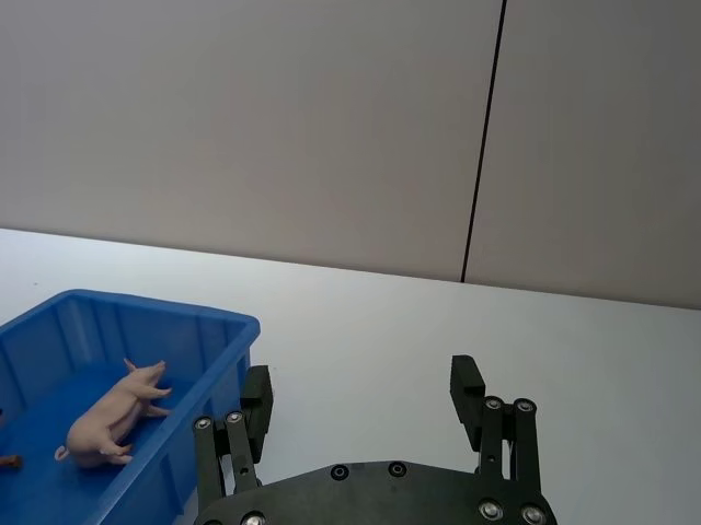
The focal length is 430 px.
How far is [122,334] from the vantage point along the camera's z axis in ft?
1.173

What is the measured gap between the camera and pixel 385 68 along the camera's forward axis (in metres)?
0.462

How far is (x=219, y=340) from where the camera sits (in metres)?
0.337

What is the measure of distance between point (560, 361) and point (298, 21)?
43.9 cm

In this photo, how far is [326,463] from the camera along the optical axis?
305 millimetres

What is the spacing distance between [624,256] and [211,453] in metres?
0.504

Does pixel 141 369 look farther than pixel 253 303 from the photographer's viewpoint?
No

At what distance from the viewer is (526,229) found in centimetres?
49.8

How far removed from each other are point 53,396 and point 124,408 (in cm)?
8.8

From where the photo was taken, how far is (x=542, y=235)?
1.630 ft

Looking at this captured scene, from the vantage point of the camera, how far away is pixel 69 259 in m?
0.567

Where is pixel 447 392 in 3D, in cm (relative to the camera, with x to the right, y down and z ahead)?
(8.4, 11.1, 36.9)

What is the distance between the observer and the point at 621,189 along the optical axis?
45.3 cm

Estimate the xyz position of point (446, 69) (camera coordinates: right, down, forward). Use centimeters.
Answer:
(10.2, -20.3, 44.9)

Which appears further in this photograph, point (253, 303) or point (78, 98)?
point (78, 98)

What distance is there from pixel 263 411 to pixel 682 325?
495 mm

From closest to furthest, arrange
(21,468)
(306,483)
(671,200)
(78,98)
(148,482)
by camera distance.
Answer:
(306,483), (148,482), (21,468), (671,200), (78,98)

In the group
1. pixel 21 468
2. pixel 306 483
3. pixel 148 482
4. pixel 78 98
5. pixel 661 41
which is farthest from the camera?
pixel 78 98

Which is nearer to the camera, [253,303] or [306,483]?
[306,483]

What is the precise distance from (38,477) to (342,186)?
0.393 metres

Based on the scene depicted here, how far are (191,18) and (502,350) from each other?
1.601ft

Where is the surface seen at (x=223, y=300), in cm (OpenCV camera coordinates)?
(-14.3, 4.3, 49.2)

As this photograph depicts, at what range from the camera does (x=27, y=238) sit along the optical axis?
0.625 meters
